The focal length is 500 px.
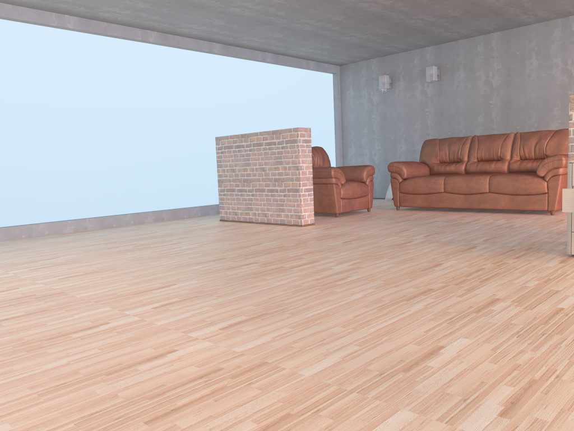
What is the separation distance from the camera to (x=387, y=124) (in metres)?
8.67

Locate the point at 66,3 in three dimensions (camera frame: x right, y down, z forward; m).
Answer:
(-2.33, -2.24, 5.26)

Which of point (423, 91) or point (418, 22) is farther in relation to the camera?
point (423, 91)

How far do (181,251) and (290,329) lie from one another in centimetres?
226

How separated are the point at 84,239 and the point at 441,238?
3.49 metres

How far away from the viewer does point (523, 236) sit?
4060 millimetres

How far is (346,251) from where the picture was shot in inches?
147

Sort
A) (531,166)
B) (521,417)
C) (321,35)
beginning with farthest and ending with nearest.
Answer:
(321,35)
(531,166)
(521,417)

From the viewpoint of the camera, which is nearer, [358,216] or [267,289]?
[267,289]

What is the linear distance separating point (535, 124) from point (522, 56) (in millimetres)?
985

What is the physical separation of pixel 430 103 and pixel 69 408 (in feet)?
25.2

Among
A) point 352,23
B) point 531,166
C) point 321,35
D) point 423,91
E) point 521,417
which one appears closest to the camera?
point 521,417

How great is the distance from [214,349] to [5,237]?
174 inches

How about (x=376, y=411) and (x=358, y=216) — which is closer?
(x=376, y=411)

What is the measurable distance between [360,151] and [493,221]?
14.2ft

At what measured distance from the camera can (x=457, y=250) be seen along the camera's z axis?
11.7 ft

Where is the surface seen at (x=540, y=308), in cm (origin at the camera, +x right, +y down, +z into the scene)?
(108, 40, 212)

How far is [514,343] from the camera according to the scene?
174 cm

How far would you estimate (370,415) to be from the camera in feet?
4.23

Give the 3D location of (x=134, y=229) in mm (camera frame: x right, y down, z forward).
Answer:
(-1764, 166, 5761)

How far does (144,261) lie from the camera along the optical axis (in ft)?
12.0

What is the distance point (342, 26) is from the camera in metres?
6.61

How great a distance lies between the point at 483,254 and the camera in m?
3.38
